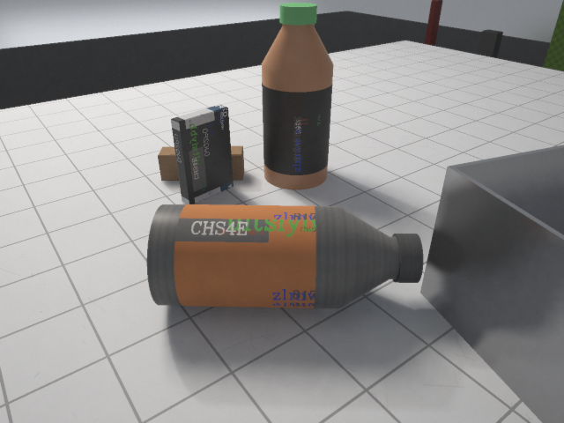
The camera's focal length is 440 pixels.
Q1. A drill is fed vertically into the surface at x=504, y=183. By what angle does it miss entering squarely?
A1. Around 90°

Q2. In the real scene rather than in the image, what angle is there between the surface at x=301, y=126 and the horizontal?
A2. Around 90°

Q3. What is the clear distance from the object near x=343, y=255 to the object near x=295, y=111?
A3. Around 11.1 centimeters

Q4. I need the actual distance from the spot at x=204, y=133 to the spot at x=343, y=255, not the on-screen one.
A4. Around 18.2 centimeters

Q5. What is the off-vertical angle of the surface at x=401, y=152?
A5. Around 90°

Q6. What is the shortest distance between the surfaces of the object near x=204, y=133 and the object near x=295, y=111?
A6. Around 3.3 centimeters

